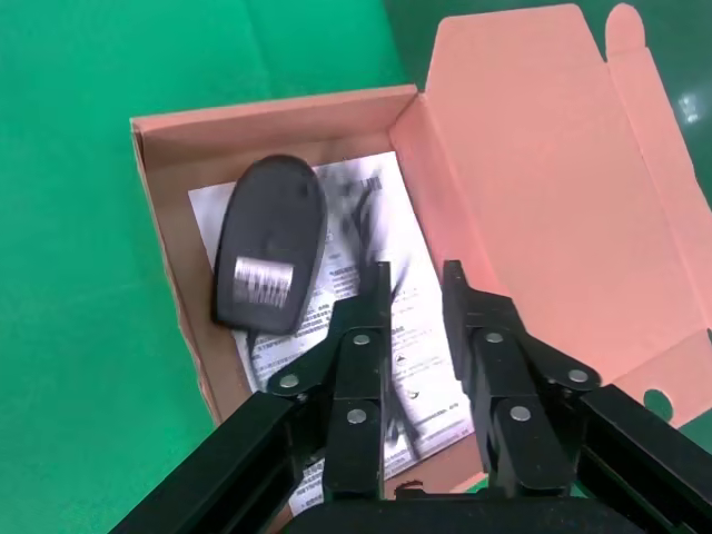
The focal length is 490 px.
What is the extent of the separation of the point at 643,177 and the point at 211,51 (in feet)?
1.07

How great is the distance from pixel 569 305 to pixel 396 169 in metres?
0.15

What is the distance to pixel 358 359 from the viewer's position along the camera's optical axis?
104 millimetres

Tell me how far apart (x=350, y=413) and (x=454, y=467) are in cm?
25.3

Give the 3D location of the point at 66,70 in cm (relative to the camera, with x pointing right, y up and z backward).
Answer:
(-16.4, 11.2, -28.7)

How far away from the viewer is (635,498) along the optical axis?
0.258 ft

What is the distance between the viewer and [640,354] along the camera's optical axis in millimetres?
325

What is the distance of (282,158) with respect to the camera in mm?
284

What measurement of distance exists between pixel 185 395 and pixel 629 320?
29.3 centimetres

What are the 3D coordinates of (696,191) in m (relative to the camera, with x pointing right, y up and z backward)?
(0.280, 0.062, -0.378)

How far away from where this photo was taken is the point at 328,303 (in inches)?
12.14

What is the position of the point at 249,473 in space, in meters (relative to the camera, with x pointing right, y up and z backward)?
(-0.018, -0.035, -0.082)

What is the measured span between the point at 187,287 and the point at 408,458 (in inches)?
6.72

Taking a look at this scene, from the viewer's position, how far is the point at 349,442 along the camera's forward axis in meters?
0.08

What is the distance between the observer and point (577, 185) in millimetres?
334

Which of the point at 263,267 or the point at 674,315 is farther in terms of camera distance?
the point at 674,315

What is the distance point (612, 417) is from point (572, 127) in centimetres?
31.1

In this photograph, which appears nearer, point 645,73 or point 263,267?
point 263,267

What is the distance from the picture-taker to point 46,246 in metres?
0.26

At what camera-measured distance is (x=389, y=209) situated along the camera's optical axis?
33.9cm

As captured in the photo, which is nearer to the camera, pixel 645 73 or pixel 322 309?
pixel 322 309
